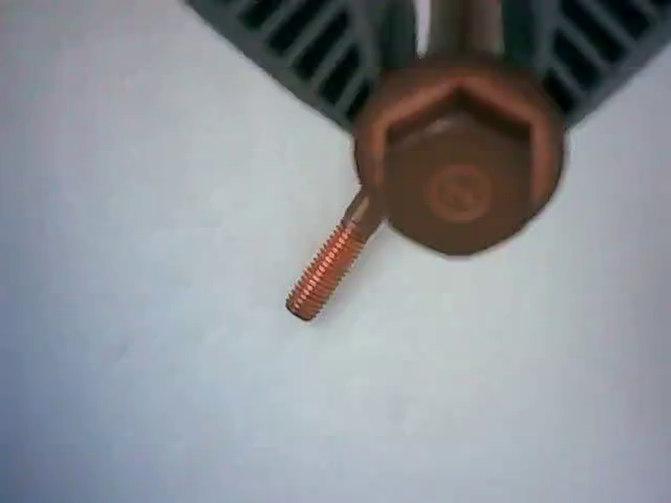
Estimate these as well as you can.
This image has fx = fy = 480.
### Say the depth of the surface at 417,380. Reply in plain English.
The surface at 417,380 has a depth from the camera of 21.2 centimetres.

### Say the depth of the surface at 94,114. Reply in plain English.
The surface at 94,114 has a depth from the camera of 22.5 centimetres.

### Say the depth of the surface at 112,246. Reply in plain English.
The surface at 112,246 has a depth from the camera of 22.3 centimetres.

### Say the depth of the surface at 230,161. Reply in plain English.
The surface at 230,161 has a depth from the camera of 22.0 centimetres.

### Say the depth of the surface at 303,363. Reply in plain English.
The surface at 303,363 has a depth from the camera of 21.6 centimetres.

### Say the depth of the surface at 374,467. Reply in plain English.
The surface at 374,467 has a depth from the camera of 21.2 centimetres.

